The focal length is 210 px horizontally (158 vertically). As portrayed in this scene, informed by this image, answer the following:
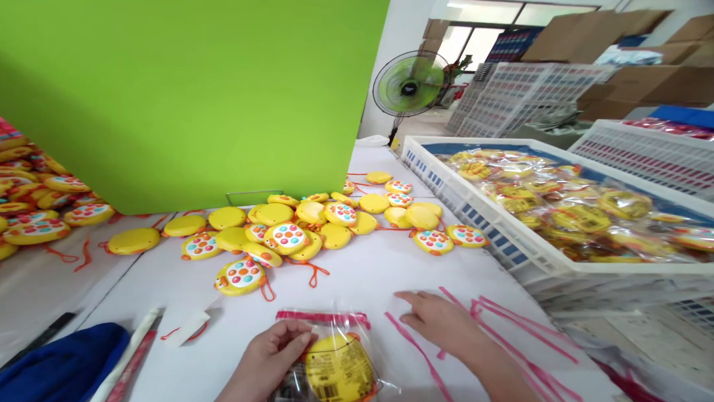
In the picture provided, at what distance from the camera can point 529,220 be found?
23.22 inches

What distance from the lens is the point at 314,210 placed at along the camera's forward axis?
1.619ft

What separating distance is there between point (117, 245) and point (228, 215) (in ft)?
0.754

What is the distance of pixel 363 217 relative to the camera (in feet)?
1.781

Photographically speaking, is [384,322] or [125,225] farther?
[125,225]

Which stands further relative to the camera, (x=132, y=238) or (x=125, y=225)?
(x=125, y=225)

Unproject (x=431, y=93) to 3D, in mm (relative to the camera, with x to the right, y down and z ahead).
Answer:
(509, -1017, 1586)

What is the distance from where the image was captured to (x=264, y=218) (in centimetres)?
46.4

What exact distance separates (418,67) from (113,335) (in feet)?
6.423

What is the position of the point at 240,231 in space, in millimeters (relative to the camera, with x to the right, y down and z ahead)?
(-259, 92, 420)

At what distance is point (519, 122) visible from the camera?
2780mm

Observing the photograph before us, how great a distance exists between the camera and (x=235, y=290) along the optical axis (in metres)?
0.345

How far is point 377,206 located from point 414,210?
101 millimetres

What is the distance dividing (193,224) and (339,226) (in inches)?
13.71

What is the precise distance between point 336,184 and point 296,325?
0.426 m

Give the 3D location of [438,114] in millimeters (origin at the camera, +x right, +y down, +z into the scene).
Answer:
(1801, -2617, 5126)

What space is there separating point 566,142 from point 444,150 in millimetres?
1974

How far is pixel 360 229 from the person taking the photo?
52.6 centimetres

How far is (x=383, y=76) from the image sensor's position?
1.444 metres

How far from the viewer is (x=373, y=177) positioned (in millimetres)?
781
